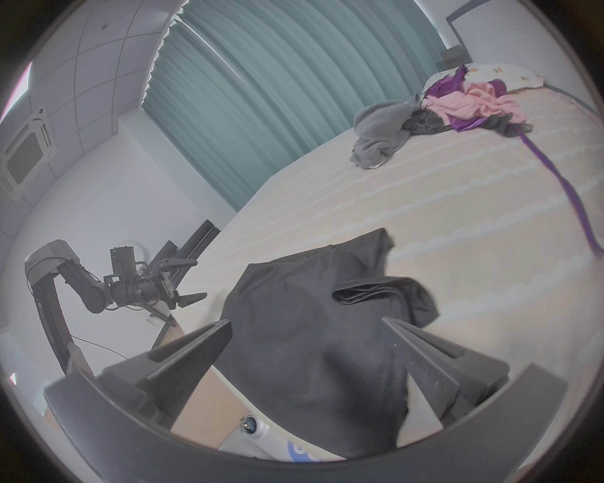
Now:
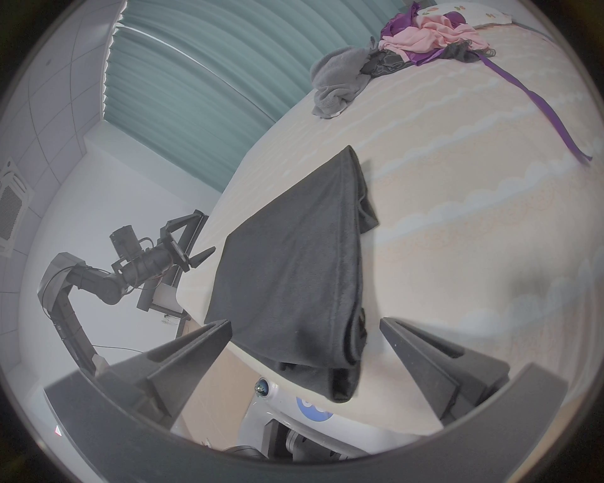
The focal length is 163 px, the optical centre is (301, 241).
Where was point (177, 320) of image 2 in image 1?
[162, 323]
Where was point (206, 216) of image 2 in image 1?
[217, 229]
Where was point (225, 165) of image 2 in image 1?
[245, 185]
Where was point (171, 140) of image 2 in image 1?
[200, 148]
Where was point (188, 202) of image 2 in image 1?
[201, 210]
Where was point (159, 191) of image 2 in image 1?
[177, 193]
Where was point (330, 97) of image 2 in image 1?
[373, 149]
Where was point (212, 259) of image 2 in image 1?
[220, 281]
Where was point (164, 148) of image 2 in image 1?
[191, 154]
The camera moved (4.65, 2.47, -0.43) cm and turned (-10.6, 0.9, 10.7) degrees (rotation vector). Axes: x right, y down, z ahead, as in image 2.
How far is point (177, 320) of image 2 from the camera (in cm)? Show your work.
Match in image 1: (162, 323)
Lens distortion: too large to triangulate
Depth by eye ≈ 200.7 cm
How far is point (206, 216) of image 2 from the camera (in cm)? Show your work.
Match in image 1: (217, 229)
Lens distortion: too large to triangulate
Depth by eye ≈ 232.0 cm
